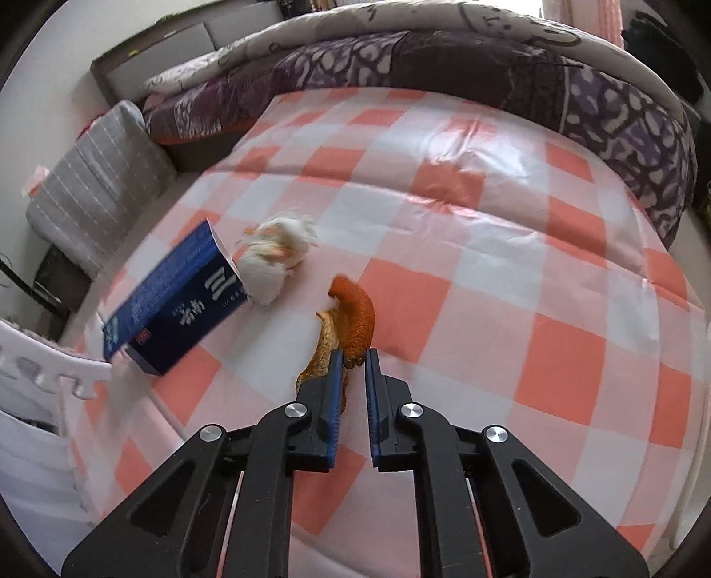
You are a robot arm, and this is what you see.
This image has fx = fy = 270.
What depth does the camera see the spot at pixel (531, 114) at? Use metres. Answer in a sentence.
From where the picture was taken, the spot at pixel (531, 114) is about 0.262 metres away.

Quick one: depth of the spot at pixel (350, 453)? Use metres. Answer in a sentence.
The distance between the lens and the spot at pixel (350, 453) is 0.126 metres.

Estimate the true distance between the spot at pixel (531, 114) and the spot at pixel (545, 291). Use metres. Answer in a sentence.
Taking depth into account, the spot at pixel (531, 114) and the spot at pixel (545, 291) are 0.299 metres apart.

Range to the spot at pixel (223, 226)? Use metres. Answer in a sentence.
The depth of the spot at pixel (223, 226) is 0.245 metres.

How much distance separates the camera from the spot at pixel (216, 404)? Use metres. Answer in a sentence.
The spot at pixel (216, 404) has a depth from the camera of 0.153 metres.

